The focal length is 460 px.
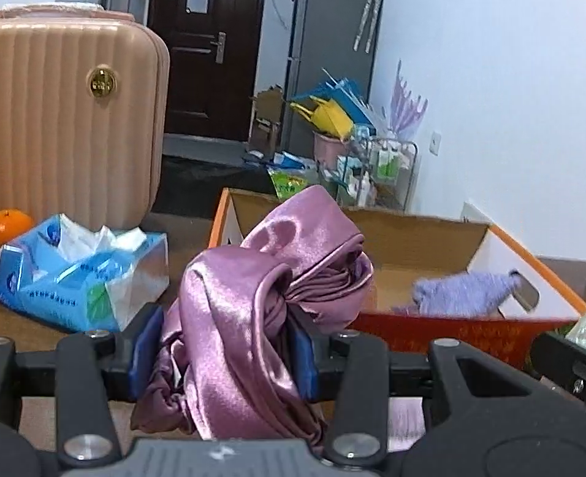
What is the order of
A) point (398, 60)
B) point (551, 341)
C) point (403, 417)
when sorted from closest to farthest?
point (551, 341) < point (403, 417) < point (398, 60)

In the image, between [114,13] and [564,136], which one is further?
[564,136]

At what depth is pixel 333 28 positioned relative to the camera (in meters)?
2.77

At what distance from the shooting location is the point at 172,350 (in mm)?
127

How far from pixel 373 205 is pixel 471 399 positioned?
2.11 meters

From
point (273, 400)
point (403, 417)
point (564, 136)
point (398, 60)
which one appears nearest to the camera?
point (273, 400)

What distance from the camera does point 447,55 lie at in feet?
5.78

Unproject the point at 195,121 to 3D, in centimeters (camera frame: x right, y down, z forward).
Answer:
(-101.4, -122.1, 462.9)

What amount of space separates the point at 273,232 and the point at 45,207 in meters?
0.36

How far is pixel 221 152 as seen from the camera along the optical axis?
170.50 inches

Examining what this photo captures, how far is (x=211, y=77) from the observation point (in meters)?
4.47

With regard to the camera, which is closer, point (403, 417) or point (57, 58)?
point (403, 417)

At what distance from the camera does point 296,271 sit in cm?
16.3

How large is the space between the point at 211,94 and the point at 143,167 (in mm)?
4387

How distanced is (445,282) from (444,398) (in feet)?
1.14

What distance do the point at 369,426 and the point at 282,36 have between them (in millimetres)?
4761

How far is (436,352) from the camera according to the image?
10.0 cm

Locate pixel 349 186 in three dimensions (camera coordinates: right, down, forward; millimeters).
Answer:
(281, -255, 2267)

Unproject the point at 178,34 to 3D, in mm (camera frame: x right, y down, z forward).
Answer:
(-1137, -2079, 4257)

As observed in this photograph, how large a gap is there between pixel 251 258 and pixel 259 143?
4.28 metres

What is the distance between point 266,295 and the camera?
4.94 inches

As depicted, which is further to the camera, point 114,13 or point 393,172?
point 393,172

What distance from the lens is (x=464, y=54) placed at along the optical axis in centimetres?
160.7
